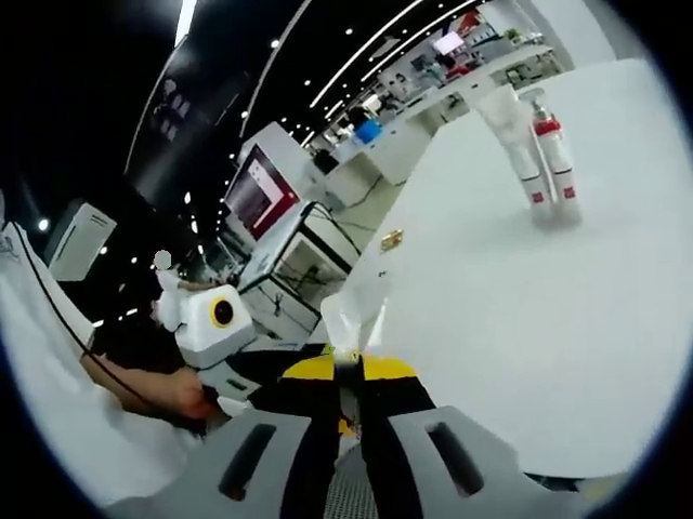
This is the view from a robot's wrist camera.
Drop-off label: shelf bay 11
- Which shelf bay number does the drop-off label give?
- Bay 11
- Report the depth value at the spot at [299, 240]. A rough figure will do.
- 2.04 metres
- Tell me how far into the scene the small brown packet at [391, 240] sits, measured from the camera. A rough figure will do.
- 0.53 metres
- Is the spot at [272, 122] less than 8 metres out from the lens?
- yes
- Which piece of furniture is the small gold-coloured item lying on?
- The white table
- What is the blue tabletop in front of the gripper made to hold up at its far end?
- The tabletop is white, not blue; it holds a tube and a bottle.
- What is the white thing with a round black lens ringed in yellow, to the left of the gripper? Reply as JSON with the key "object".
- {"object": "white device with a camera-like lens"}
